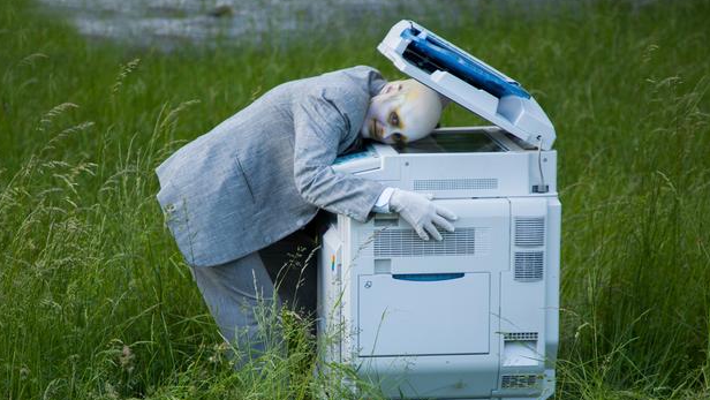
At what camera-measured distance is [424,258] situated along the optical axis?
7.11 meters

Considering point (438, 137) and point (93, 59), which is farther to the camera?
point (93, 59)

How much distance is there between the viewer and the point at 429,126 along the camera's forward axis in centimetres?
757

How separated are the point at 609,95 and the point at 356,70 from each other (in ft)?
23.3

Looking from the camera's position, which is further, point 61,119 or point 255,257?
point 61,119

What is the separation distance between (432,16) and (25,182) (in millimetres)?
8052

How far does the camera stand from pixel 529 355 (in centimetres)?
732

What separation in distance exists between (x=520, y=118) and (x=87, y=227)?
2.09 m

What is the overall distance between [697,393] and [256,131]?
1724mm

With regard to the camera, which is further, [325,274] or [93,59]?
[93,59]

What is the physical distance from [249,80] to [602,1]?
531 cm

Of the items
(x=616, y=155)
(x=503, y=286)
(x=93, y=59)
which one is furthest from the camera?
(x=93, y=59)

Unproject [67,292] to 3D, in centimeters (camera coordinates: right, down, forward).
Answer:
(-100, 32, 789)

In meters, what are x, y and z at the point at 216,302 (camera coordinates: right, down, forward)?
(-0.50, 0.37, 8.13)

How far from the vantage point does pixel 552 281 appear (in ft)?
24.1

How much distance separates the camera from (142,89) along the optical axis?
14209mm

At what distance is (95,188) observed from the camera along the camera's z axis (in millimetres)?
11537

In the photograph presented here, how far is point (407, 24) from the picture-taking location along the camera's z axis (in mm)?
7298

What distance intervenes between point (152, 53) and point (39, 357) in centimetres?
951

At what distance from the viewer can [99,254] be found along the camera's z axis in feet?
27.6

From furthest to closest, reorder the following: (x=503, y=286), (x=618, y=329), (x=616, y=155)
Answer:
(x=616, y=155), (x=618, y=329), (x=503, y=286)

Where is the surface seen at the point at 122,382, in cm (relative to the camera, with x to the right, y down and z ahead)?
(-83, 65, 815)

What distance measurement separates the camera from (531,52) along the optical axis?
16.2 meters
